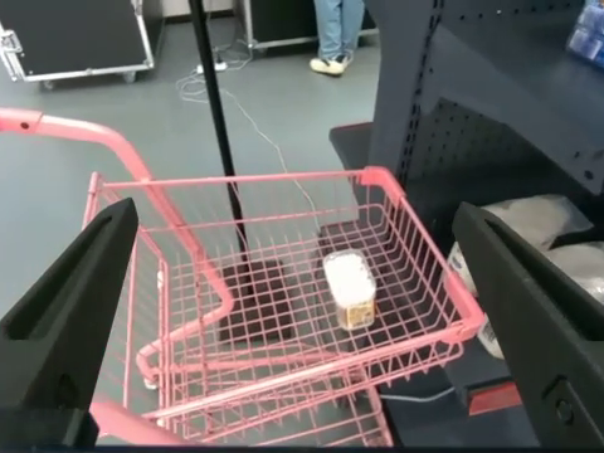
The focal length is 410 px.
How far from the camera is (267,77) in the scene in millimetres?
2493

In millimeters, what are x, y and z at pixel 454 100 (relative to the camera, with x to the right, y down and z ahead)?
(189, -158, 528)

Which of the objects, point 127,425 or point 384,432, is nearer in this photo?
point 127,425

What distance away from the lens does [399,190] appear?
2.096 ft

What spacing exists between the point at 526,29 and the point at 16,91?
9.752ft

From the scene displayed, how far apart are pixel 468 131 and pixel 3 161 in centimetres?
219.6

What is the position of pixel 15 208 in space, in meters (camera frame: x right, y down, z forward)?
(-1.281, -0.083, 1.715)

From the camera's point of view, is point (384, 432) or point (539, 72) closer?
point (539, 72)

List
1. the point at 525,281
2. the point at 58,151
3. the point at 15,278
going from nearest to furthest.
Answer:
the point at 525,281
the point at 15,278
the point at 58,151

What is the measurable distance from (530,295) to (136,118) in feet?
8.007

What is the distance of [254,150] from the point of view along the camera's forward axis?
2.012 meters

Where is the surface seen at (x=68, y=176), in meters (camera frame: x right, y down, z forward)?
(-1.125, -0.241, 1.874)

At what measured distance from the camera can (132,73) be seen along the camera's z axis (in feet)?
8.095

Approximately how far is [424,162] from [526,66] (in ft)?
0.837

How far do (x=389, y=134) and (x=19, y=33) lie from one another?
7.677 ft

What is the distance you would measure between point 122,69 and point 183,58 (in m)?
0.488

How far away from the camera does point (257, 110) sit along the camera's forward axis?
225.3cm

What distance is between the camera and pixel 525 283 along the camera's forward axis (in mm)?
94

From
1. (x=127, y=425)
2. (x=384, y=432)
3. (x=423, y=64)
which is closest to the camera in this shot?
(x=127, y=425)

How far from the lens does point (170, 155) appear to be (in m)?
2.013

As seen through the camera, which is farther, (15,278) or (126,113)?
(126,113)

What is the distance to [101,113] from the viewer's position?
7.469 feet

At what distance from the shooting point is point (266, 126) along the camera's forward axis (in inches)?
84.71
